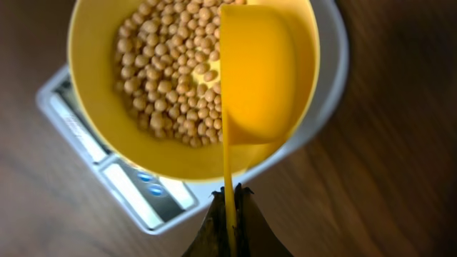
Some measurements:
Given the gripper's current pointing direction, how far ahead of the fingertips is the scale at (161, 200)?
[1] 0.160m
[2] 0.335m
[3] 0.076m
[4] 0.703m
[3] 0.076m
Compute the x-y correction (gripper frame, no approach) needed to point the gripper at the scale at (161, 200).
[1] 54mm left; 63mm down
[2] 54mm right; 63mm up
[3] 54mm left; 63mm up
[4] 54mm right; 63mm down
[1] 54mm left; 63mm down
